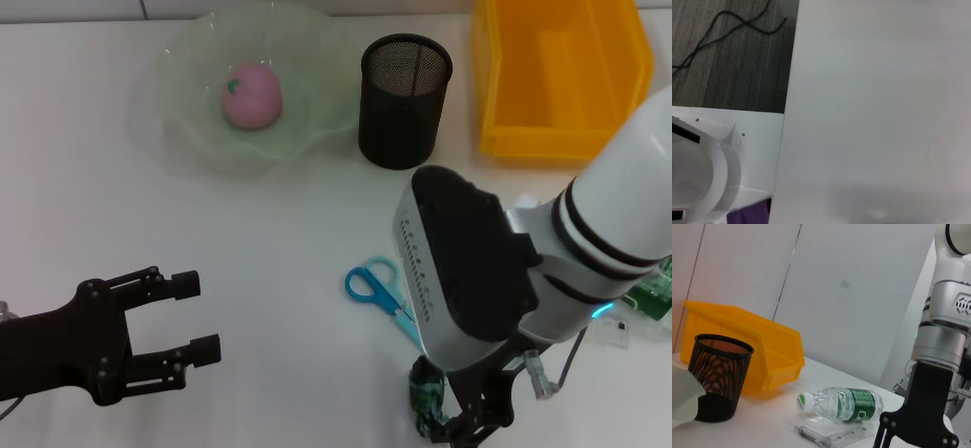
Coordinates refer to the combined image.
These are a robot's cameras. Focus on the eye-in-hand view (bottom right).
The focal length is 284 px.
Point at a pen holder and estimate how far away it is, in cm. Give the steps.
Position in the image: (717, 376)
Edge pixels: (707, 422), (726, 336)
Size in the image = sqrt((726 - 707)**2 + (422 - 336)**2) = 88 px
Physical size ~ 12.7 cm
Depth = focal length * physical size / size in the image = 284 * 12.7 / 88 = 41.0 cm
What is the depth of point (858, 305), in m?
0.889
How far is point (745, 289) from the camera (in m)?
0.739
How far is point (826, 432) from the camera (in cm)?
46.9
